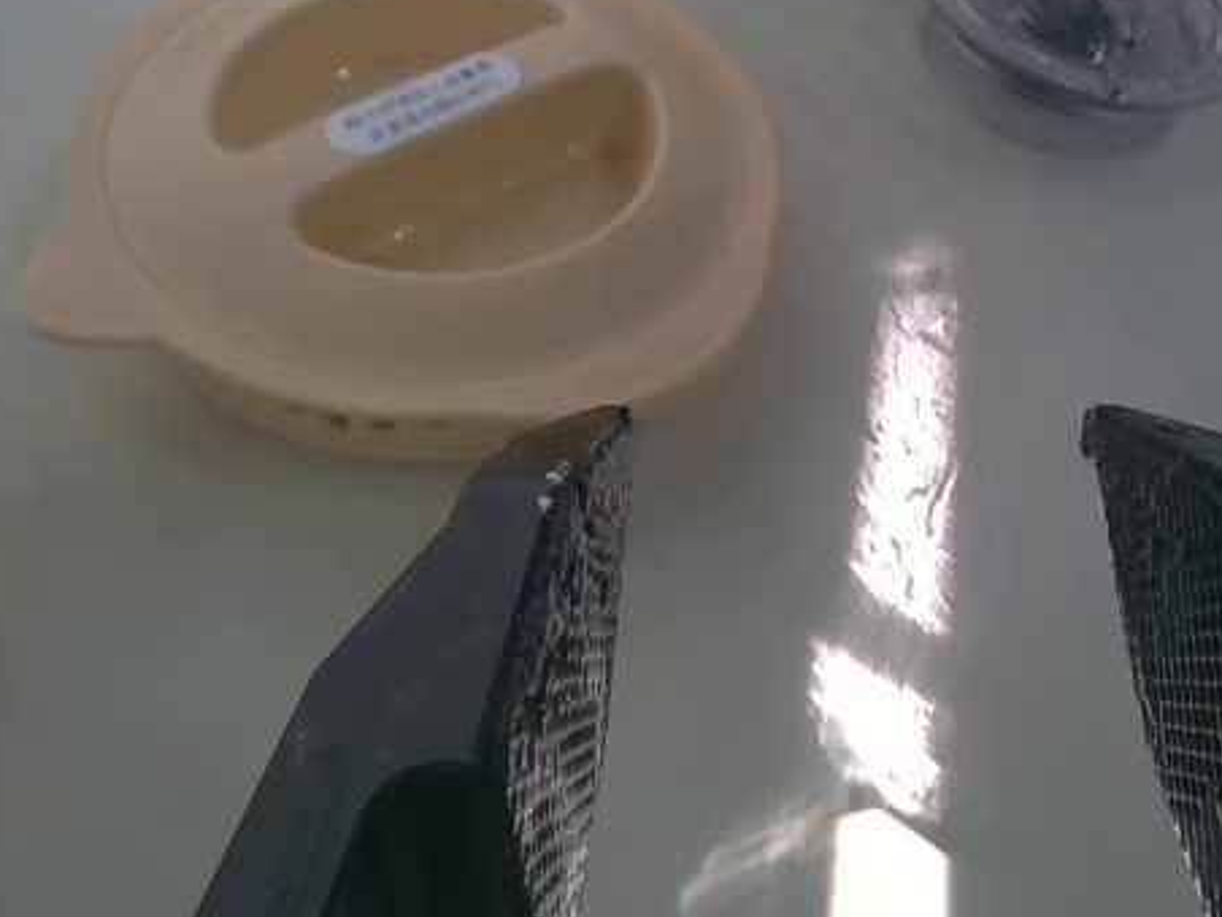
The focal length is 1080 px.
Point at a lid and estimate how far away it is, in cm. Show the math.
Position in the image: (398, 171)
Endpoints: (81, 116), (768, 235)
Size in the image = √((768 - 81)² + (235 - 116)²) = 697 px
Physical size ≈ 13.2 cm
Depth = focal length · physical size / size in the image = 1080 · 13.2 / 697 = 20.5 cm
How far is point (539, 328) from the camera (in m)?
0.19
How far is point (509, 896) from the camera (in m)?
0.06
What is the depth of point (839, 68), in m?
0.28
